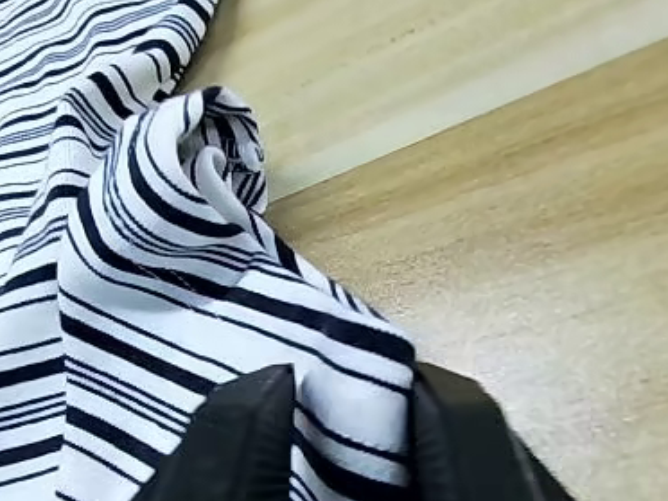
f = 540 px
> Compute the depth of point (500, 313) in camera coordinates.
10 centimeters
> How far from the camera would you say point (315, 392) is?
10 centimeters
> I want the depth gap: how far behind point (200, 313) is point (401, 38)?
3 centimeters
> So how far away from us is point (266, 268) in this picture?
12 centimeters
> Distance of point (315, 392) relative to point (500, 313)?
4 centimeters
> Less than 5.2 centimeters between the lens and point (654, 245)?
No
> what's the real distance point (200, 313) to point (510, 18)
10 centimeters
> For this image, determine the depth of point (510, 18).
14 centimeters
